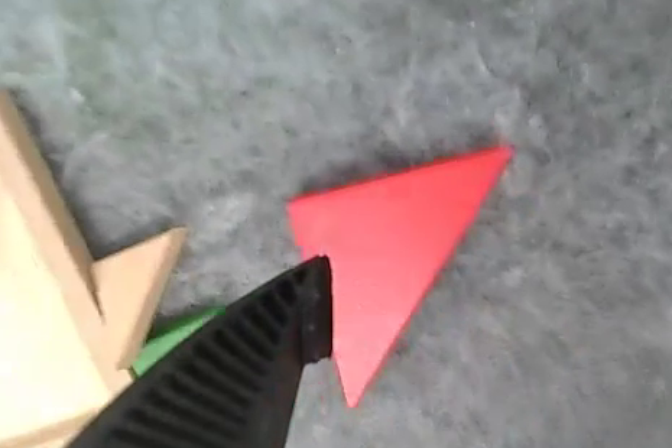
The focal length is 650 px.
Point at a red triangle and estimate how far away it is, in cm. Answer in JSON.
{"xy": [395, 240], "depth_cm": 18.9}
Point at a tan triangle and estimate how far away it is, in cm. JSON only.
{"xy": [135, 285], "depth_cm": 20.5}
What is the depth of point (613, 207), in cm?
18.8
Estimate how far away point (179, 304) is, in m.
0.213
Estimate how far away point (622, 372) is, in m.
0.199
